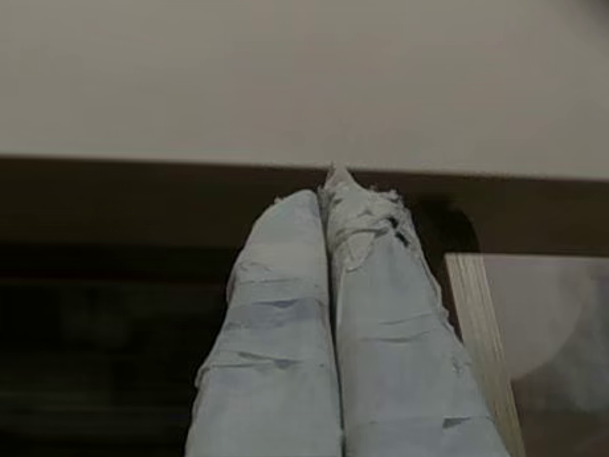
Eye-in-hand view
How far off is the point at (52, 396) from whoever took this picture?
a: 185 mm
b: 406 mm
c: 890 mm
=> c
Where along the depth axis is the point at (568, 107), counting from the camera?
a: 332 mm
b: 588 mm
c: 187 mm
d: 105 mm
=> a
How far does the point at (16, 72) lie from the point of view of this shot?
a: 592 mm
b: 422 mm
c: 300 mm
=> c
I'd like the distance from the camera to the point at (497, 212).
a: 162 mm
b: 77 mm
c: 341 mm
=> c
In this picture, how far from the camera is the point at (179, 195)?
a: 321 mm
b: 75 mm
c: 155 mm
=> a
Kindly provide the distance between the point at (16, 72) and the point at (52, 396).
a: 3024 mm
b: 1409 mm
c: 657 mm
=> c
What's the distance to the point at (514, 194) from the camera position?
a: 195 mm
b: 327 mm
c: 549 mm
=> b
